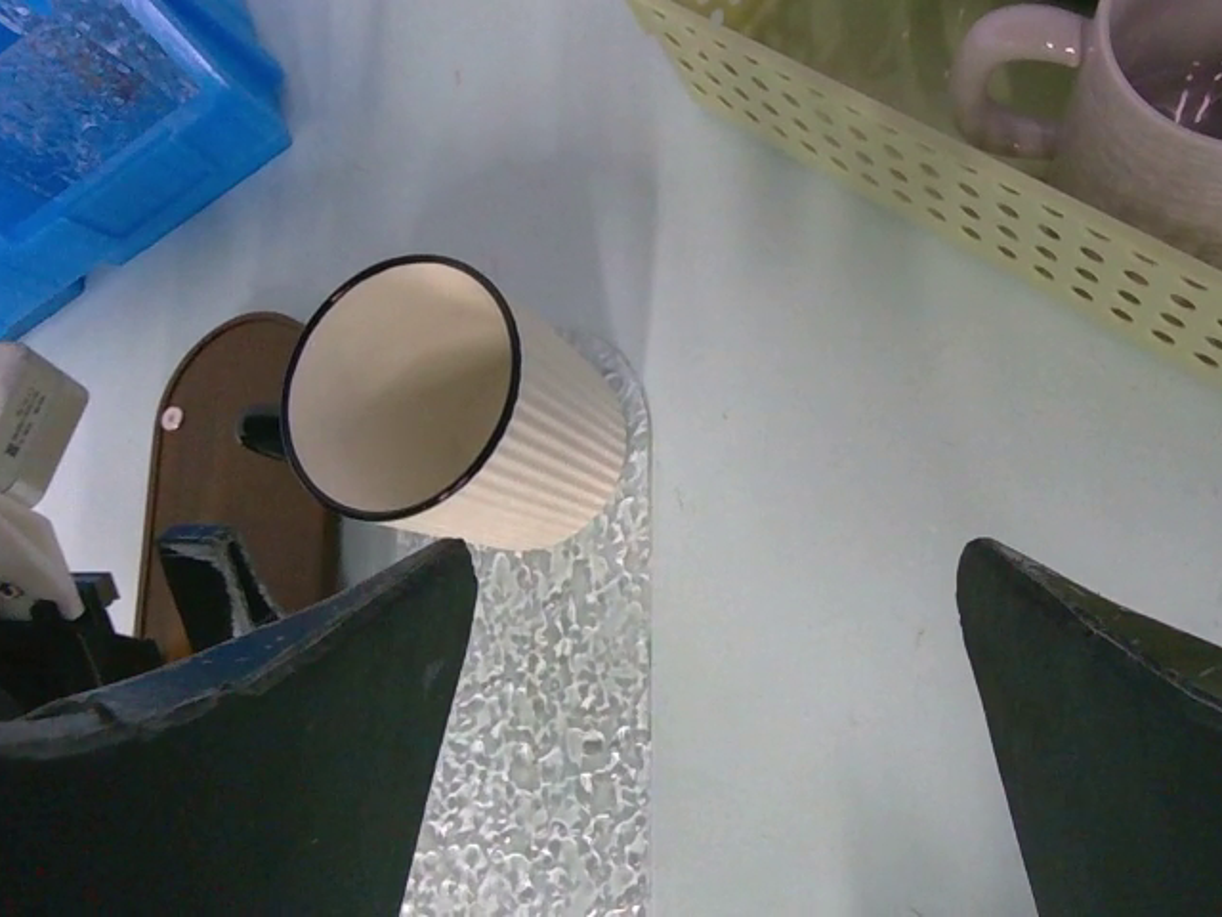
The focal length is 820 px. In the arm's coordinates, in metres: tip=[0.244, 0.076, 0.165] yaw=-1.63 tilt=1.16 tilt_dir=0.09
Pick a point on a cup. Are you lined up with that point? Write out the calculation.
Cup: pixel (453, 415)
Going straight down, the gripper lands at: (858, 612)
Gap right in the picture: about -0.150 m
Gap up in the picture: about 0.077 m
Picture right, in the arm's axes = (cos(yaw), sin(yaw)) = (cos(-1.63), sin(-1.63)) = (-0.059, -0.998)
Picture up, in the arm's axes = (-sin(yaw), cos(yaw)) = (0.998, -0.059)
Move = gap right * picture right + gap up * picture up = -0.150 * (-0.059, -0.998) + 0.077 * (0.998, -0.059) = (0.086, 0.145) m
Goal = tip + move = (0.244, 0.076) + (0.086, 0.145) = (0.330, 0.221) m
Distance to move = sqrt(0.086^2 + 0.145^2) = 0.169 m
Lined up (within 0.02 m)? 0.169 >= 0.02, so no
